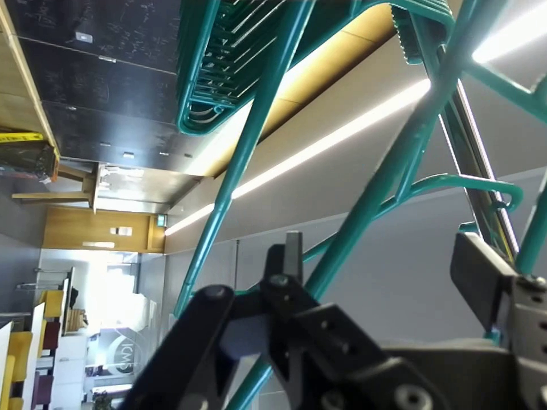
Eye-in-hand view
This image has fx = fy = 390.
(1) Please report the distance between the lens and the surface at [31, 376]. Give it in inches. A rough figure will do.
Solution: ~168 inches
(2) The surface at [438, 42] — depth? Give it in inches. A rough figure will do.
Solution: ~14 inches
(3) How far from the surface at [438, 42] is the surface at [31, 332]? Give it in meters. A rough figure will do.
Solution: ~4.64 meters
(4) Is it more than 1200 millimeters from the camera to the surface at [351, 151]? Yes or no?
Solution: yes
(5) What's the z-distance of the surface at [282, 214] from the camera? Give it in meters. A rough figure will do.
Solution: ~3.59 meters
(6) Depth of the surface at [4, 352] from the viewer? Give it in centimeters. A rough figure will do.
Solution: ~291 centimeters
